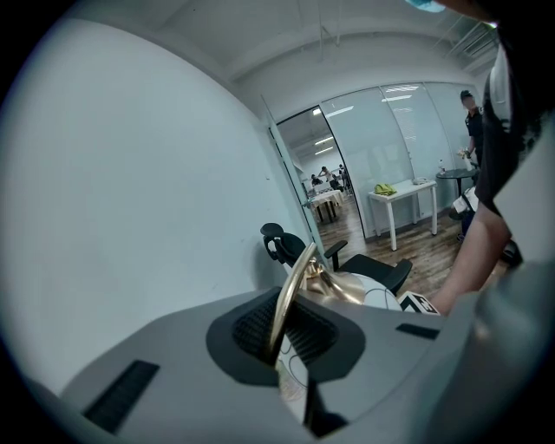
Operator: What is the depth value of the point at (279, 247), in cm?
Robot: Around 58.5 cm.
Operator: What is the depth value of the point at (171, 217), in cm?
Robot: Around 37.0 cm.
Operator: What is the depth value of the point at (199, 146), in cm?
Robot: Around 55.1 cm.
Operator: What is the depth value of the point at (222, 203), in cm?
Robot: Around 62.3 cm.
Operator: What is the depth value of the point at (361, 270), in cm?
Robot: Around 90.5 cm.
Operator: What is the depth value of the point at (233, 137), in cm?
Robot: Around 88.5 cm.
